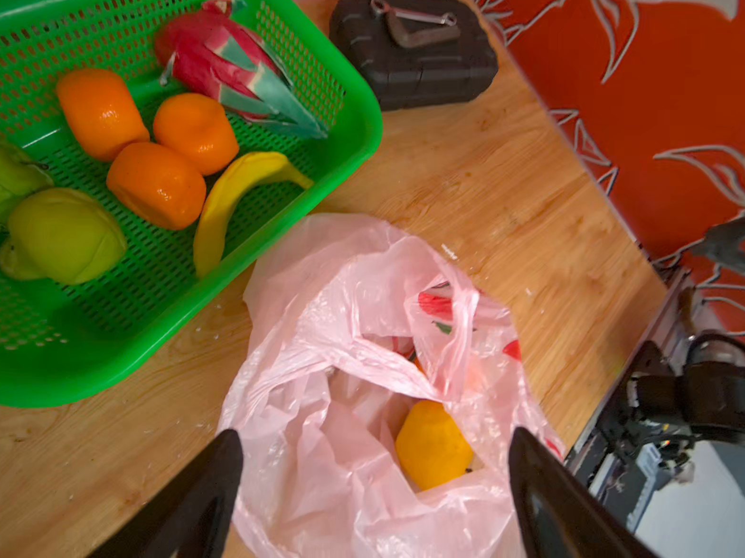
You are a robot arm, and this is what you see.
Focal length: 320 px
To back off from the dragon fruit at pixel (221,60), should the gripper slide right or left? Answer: Right.
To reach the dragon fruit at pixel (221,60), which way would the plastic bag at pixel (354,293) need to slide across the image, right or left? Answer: Left.
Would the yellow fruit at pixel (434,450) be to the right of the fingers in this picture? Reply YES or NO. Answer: YES.
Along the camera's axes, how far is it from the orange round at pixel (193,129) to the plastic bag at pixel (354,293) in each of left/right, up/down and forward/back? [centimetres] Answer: Right by 16.0 cm, down by 13.7 cm, back by 9.9 cm.
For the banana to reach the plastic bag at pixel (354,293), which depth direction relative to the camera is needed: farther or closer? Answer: Closer.
